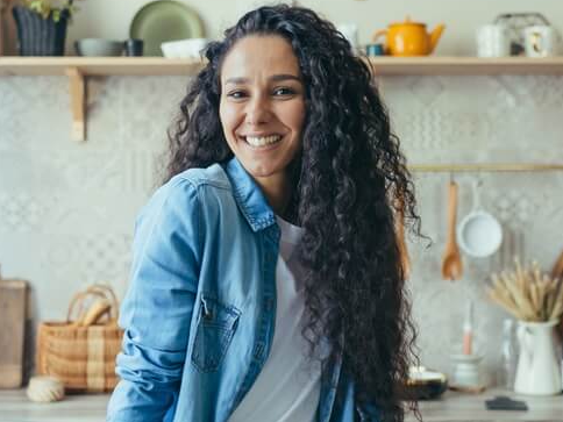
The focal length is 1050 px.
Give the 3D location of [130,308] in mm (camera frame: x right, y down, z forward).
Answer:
(-215, 139, 1490)

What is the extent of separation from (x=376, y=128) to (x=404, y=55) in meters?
1.39

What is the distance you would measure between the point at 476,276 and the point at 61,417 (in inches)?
52.8

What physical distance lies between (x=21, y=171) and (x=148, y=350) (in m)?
1.85

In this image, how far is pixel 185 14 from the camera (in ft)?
10.4

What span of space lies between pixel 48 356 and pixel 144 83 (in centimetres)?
88

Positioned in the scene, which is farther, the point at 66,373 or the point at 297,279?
the point at 66,373

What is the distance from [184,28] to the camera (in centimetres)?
316

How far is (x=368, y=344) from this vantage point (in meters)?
1.59

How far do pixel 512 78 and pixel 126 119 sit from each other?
46.6 inches

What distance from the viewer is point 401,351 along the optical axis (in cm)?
169

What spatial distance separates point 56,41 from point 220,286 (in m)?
1.65

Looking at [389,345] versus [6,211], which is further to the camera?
[6,211]

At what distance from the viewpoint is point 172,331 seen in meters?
1.47

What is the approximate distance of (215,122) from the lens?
1.68m

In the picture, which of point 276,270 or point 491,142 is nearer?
point 276,270

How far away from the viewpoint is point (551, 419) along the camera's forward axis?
106 inches

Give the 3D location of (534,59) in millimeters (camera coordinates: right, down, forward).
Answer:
(705, -422, 2992)

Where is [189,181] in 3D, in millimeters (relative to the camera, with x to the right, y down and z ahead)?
(-133, -42, 1506)

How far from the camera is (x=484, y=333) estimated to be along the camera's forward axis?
10.6 ft

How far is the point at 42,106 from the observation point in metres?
3.18
